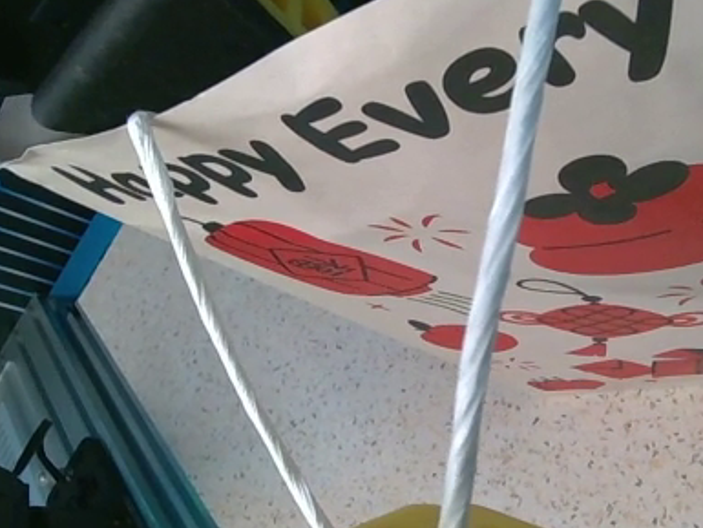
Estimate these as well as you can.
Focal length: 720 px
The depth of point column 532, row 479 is 33.6cm.
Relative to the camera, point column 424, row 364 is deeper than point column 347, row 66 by 29.2cm.
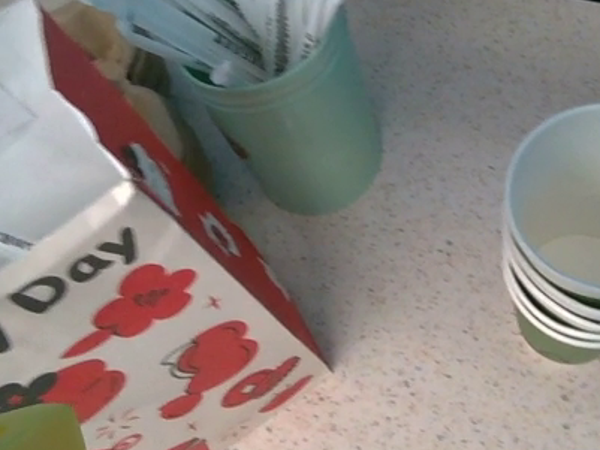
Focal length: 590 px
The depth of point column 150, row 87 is 47.3cm.
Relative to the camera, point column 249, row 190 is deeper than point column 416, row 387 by 10.5cm.
